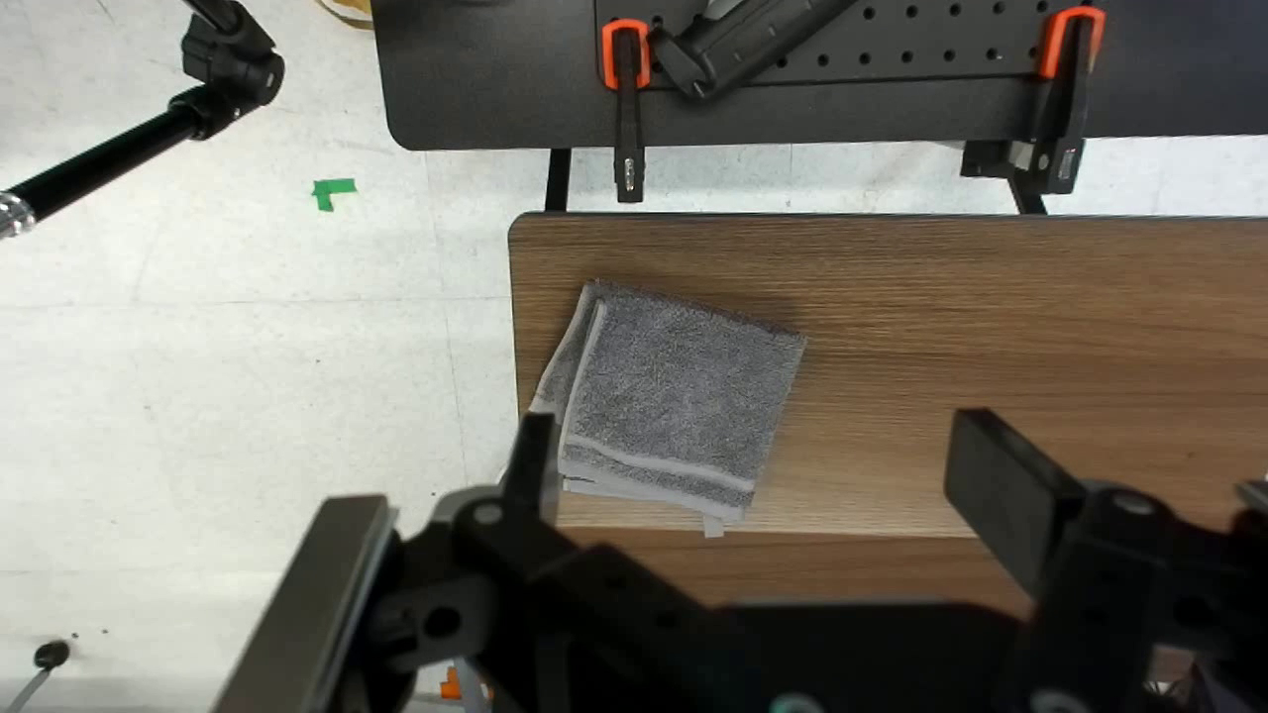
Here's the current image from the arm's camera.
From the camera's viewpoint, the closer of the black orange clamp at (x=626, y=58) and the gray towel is the black orange clamp.
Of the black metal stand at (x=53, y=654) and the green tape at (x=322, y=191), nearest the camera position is the green tape.
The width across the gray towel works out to 18.4 centimetres.
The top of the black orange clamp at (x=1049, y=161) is 8.1 centimetres above the work surface.
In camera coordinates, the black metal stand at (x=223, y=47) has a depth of 40.7 centimetres.
